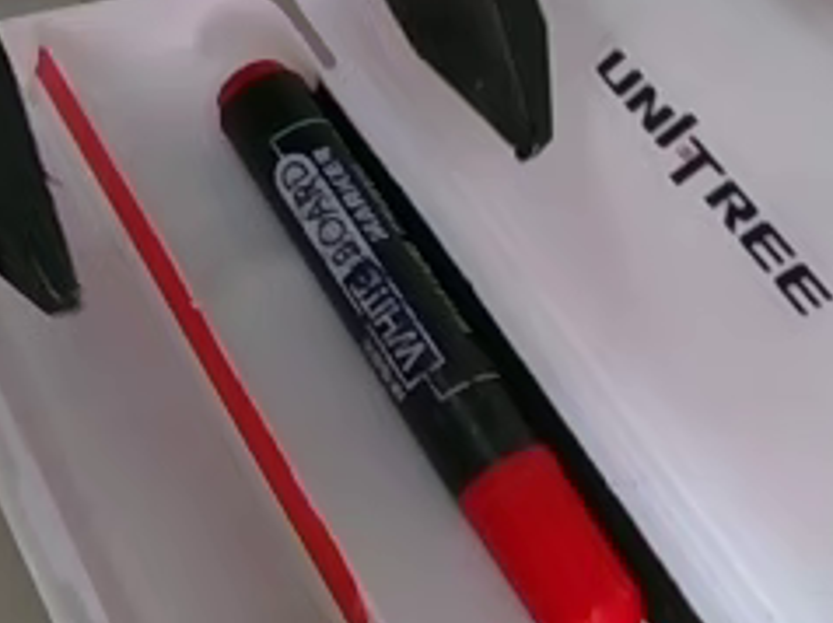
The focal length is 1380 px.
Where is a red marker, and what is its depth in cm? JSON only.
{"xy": [565, 575], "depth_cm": 22.1}
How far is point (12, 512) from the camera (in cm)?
21.8
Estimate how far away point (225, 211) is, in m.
0.268
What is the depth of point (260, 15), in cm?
29.2
